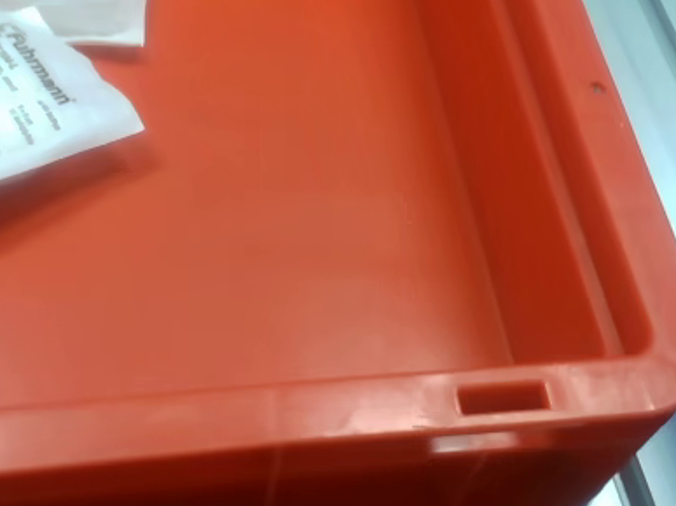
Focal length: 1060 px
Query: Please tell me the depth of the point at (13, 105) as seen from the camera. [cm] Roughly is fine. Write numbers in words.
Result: Thirty-four centimetres.
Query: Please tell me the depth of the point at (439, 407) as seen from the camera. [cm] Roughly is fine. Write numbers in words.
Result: Twenty-four centimetres.
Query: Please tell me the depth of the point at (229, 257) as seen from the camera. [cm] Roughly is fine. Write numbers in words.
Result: Thirty-five centimetres.
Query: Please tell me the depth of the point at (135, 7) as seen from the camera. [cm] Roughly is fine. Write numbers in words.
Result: Forty centimetres.
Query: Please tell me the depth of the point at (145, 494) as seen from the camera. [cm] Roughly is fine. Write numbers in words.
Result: Twenty-four centimetres.
